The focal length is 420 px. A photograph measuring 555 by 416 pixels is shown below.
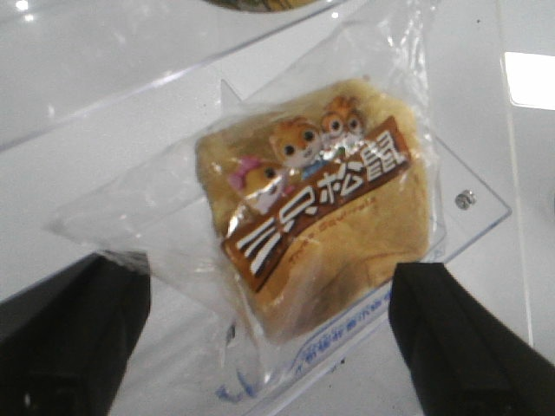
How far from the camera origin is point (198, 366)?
26.0 cm

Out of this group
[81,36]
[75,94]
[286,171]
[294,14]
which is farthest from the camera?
[294,14]

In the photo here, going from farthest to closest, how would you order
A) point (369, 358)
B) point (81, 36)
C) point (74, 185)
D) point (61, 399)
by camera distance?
point (81, 36) > point (74, 185) > point (369, 358) > point (61, 399)

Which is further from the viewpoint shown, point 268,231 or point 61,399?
point 268,231

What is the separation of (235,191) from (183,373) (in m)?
0.181

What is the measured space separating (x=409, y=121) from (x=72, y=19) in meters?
0.378

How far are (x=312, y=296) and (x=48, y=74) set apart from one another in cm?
33.9

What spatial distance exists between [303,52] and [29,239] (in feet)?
0.902

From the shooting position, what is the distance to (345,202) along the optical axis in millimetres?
132

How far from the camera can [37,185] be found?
0.312 meters

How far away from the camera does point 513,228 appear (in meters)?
0.326

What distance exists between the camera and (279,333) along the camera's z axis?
13.4cm

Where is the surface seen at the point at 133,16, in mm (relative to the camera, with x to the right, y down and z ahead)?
(-138, -165, 411)

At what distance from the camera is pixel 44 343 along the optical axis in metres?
0.072

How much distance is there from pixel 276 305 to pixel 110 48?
1.122 feet

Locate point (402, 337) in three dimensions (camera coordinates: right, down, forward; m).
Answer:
(0.030, 0.036, 0.103)

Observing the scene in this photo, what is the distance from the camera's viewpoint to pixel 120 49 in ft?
1.273

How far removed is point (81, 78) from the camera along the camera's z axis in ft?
1.207

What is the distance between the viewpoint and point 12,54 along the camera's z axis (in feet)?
1.235

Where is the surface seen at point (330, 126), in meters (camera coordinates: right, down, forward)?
(0.016, -0.019, 0.129)

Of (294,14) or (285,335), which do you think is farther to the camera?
(294,14)

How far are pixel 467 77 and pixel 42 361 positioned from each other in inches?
16.57
